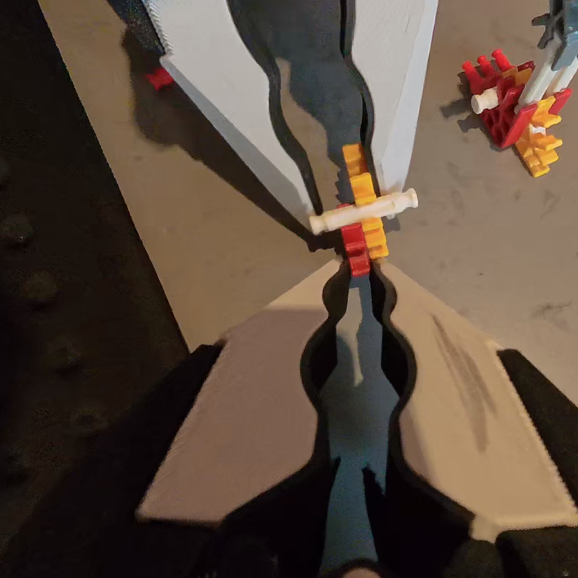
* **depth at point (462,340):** 9.2 cm
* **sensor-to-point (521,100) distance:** 13.6 cm
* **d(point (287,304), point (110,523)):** 5.9 cm
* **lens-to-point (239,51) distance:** 11.6 cm
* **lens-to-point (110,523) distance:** 6.7 cm
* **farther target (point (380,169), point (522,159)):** point (522,159)
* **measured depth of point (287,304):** 11.1 cm
